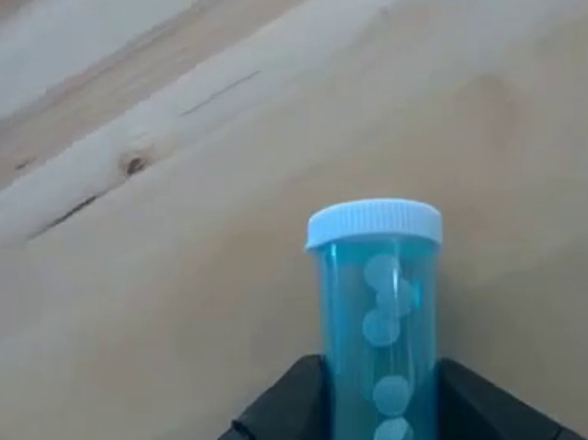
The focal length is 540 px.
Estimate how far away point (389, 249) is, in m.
0.091
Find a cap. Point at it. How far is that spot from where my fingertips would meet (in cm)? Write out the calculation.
Where the fingertips would meet: at (389, 386), depth: about 11.0 cm
Cap: at (381, 215), depth: about 9.0 cm
Forward = object depth - fingertip depth = 9.0 - 11.0 = -2.0 cm
Right of the fingertips: about -0.3 cm
Down from the fingertips: about -3.2 cm
Straight-line distance = sqrt(forward^2 + right^2 + down^2) = sqrt((-2.0)^2 + (-0.3)^2 + (-3.2)^2) = 3.8 cm
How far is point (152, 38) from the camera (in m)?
0.137
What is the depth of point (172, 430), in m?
0.119
